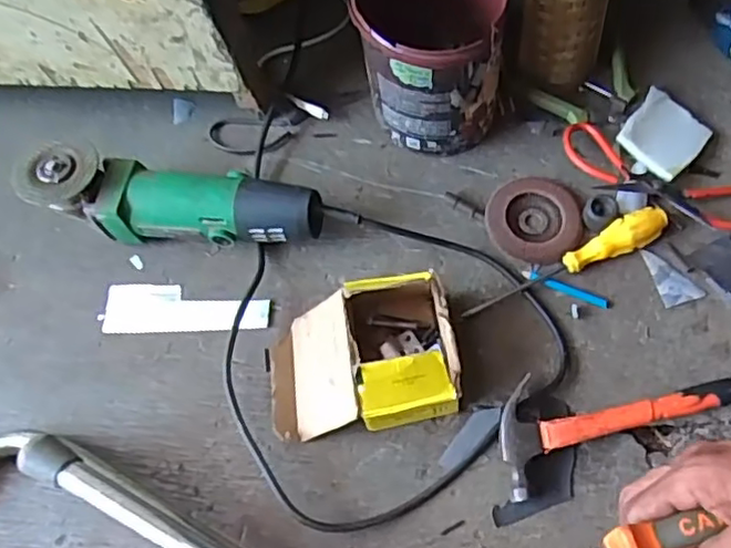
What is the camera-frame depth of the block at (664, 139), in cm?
69.6
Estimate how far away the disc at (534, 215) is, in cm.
66.0
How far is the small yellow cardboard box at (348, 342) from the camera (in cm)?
56.3
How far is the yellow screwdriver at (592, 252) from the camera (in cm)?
63.1
